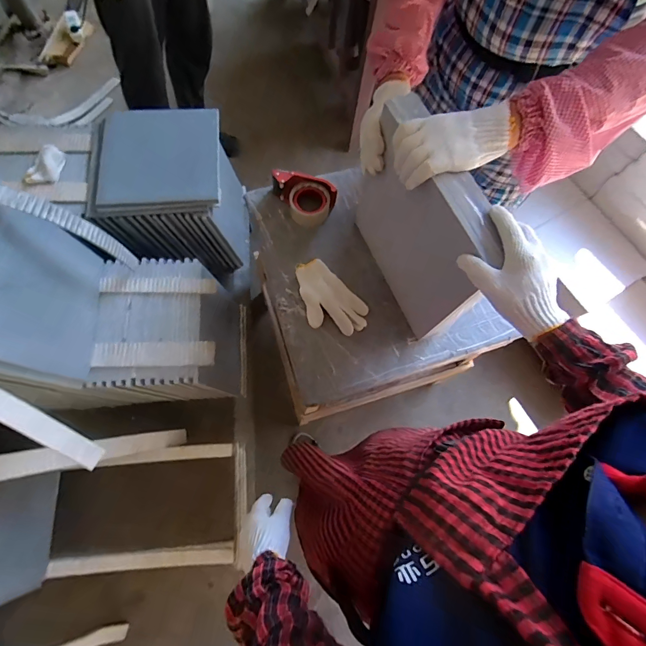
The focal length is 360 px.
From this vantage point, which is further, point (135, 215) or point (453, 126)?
point (135, 215)

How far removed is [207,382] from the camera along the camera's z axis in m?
1.024

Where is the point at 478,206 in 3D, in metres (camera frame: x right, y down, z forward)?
(0.202, -0.152, 0.465)

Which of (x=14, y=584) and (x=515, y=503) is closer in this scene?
(x=515, y=503)

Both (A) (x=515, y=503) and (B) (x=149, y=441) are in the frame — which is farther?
(B) (x=149, y=441)

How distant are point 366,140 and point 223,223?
2.416 ft

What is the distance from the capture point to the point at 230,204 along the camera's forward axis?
119.3 cm

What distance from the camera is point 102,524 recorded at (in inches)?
40.15

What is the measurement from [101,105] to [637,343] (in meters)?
2.412

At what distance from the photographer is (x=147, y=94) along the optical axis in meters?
1.190

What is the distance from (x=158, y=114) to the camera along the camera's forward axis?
100.0 centimetres

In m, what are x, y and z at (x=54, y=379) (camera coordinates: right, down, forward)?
(-0.532, 0.112, 0.707)

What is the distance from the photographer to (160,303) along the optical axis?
2.846 feet

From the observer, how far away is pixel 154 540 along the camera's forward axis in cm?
108.7

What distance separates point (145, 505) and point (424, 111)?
1.244 m

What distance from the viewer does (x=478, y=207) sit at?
0.464 m

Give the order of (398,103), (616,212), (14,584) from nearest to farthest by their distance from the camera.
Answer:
(398,103)
(14,584)
(616,212)

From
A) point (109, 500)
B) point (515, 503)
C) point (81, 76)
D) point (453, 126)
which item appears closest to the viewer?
point (515, 503)

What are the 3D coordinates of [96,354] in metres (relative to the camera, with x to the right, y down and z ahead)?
(-0.509, 0.071, 0.805)

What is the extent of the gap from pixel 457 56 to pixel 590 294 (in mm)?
921

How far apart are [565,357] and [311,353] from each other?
1.387ft

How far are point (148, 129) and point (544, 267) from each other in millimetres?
1051

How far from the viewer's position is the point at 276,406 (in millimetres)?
1369
